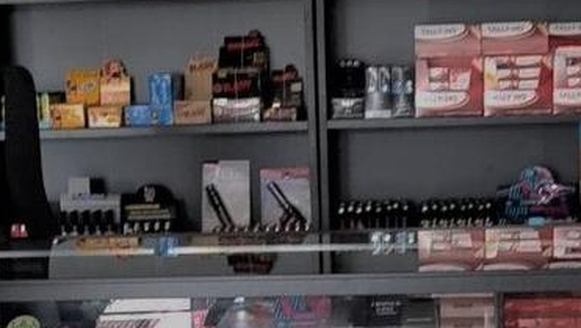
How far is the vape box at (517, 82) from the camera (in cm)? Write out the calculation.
Edge pixels: (483, 86), (551, 86)
True size ≈ 18.7 cm
Size in the image = 551 - 483 = 68 px
Focal length ≈ 1490 px
Distance = focal length × true size / size in the image = 1490 × 18.7 / 68 = 409.8 cm
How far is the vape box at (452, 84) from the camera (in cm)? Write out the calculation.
Edge pixels: (414, 88), (482, 88)
True size ≈ 18.8 cm
Size in the image = 482 - 414 = 68 px
Distance = focal length × true size / size in the image = 1490 × 18.8 / 68 = 411.9 cm
